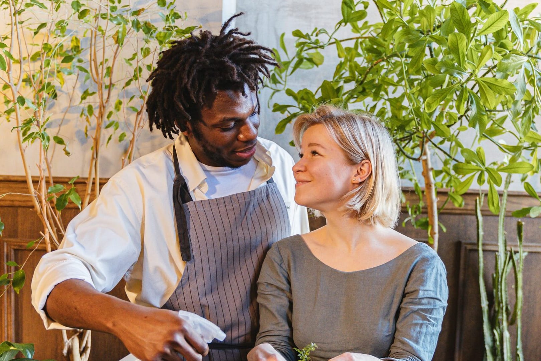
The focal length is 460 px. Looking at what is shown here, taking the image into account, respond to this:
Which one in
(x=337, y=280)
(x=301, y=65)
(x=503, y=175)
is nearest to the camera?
(x=337, y=280)

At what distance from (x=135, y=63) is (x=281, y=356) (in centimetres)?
130

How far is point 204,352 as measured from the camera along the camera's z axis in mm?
890

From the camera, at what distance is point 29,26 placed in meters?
1.85

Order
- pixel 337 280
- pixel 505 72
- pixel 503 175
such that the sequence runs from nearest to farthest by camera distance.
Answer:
pixel 505 72 → pixel 337 280 → pixel 503 175

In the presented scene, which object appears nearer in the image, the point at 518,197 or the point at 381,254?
the point at 381,254

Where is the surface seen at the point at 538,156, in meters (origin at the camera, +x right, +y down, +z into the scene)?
(1.11, -0.10, 1.92)

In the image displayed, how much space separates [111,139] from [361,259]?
1203 millimetres

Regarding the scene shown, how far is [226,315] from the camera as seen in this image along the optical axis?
1.30 m

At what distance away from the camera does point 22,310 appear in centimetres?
203

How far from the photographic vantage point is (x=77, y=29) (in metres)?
1.89

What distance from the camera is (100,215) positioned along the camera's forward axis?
122cm

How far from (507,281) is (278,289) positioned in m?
1.24

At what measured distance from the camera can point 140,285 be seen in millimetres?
1382

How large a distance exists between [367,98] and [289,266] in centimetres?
101

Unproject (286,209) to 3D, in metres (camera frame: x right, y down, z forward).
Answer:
(0.05, 0.09, 1.50)

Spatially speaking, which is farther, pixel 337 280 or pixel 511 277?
pixel 511 277

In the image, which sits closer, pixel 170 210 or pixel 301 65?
pixel 170 210

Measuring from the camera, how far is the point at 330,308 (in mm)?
1210

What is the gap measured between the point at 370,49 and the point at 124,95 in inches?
39.8

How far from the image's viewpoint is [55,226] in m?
2.01

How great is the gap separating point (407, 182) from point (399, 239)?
0.83m

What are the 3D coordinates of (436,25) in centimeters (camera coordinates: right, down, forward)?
(46, -43, 129)
